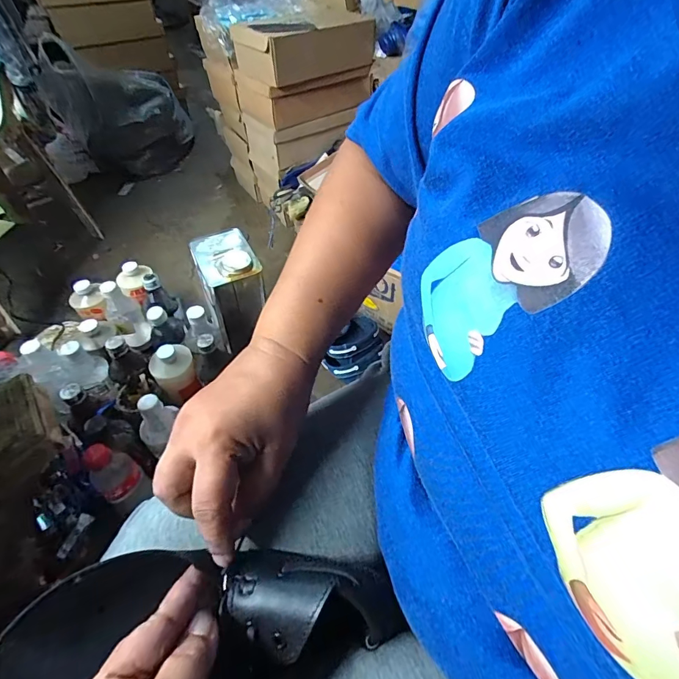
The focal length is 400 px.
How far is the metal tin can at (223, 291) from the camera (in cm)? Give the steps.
Endpoints: (202, 237), (235, 355)
True size ≈ 26.5 cm
Apparent size = √((235 - 202)² + (355 - 237)²) = 123 px
Distance = focal length · true size / apparent size = 400 · 26.5 / 123 = 86.2 cm
